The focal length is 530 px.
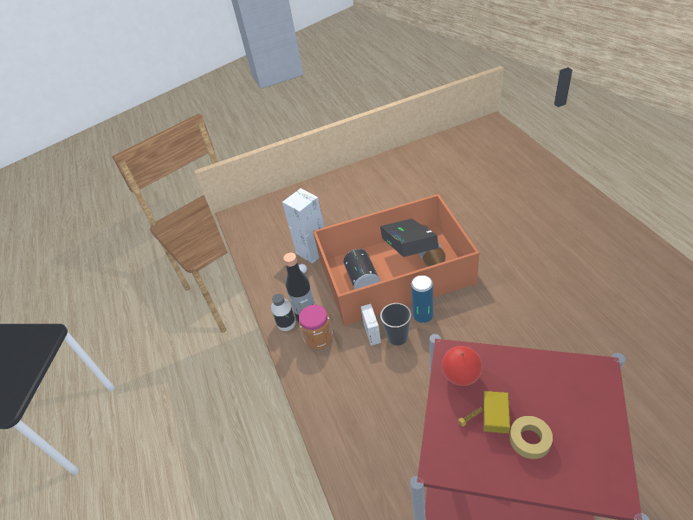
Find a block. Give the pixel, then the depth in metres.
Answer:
[496,412], 0.856 metres

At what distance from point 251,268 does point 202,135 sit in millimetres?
1060

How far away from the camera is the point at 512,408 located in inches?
34.70

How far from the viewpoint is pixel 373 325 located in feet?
4.289

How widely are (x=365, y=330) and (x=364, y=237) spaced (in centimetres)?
30.7

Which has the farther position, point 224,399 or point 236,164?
point 224,399

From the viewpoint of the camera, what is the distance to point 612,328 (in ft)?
4.275

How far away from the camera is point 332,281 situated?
136.4 cm

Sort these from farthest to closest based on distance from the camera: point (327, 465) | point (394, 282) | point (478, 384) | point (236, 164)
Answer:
point (236, 164), point (394, 282), point (327, 465), point (478, 384)

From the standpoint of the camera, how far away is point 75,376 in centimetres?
251.1

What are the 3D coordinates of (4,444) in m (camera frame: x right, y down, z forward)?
(-1.478, 0.796, 2.309)

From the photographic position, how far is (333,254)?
62.23 inches

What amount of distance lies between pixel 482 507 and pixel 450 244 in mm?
733

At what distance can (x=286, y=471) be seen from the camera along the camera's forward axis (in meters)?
2.072

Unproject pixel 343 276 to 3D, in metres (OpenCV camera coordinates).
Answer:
(-0.009, 0.046, 1.530)

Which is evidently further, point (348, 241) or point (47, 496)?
point (47, 496)

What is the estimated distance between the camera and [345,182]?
6.011ft

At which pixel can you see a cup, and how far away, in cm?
(396,318), 135.5 cm

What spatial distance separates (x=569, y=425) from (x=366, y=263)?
0.724m

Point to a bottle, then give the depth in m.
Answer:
(282,313), 1.370 m
